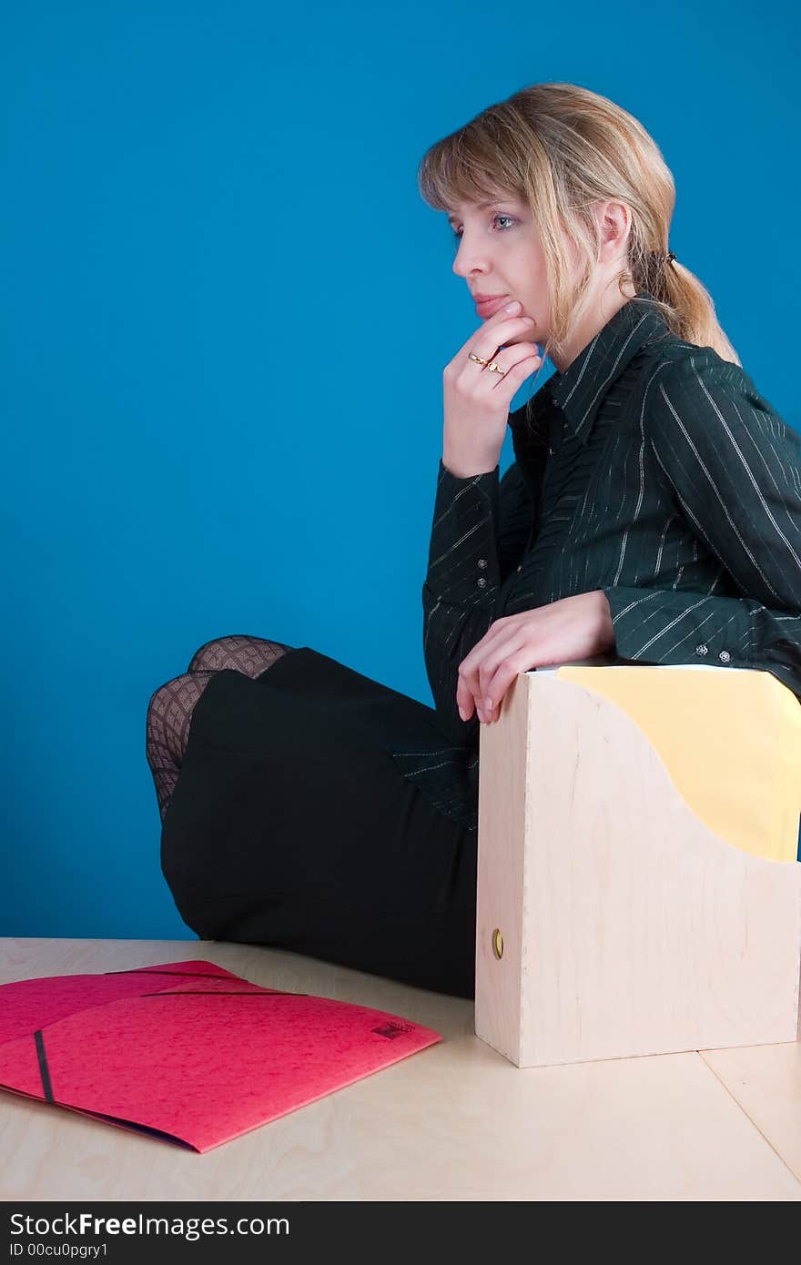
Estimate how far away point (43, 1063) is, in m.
1.045
